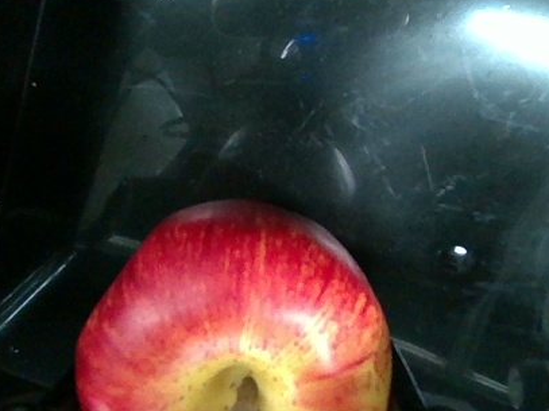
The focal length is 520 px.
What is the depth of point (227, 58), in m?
0.156
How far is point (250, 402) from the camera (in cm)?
11.7
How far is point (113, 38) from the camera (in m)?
0.157
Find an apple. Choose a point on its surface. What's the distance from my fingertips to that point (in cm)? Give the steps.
Where the fingertips would meet: pixel (244, 378), depth ≈ 16.4 cm
Apple: pixel (235, 355), depth ≈ 10.9 cm
Forward = object depth - fingertip depth = 10.9 - 16.4 = -5.5 cm
Right of the fingertips ≈ 0.2 cm
Down from the fingertips ≈ -2.6 cm
Straight-line distance = √(forward² + right² + down²) = √((-5.5)² + 0.2² + (-2.6)²) = 6.1 cm
